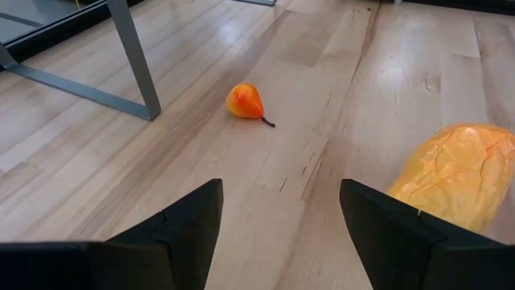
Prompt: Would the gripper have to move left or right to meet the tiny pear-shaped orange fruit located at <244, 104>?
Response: From what I can see, left.

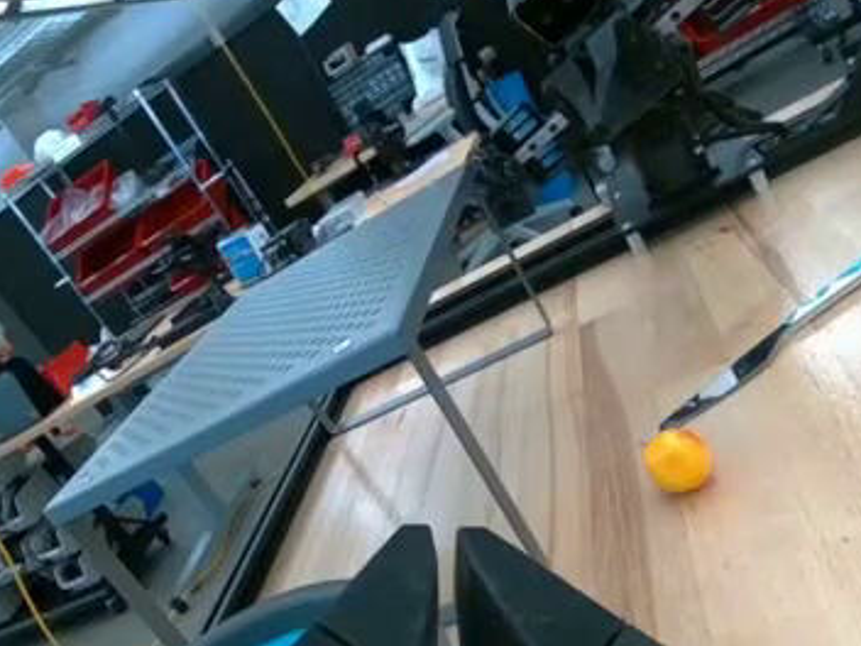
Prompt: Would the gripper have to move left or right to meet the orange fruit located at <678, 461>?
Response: From what I can see, right.

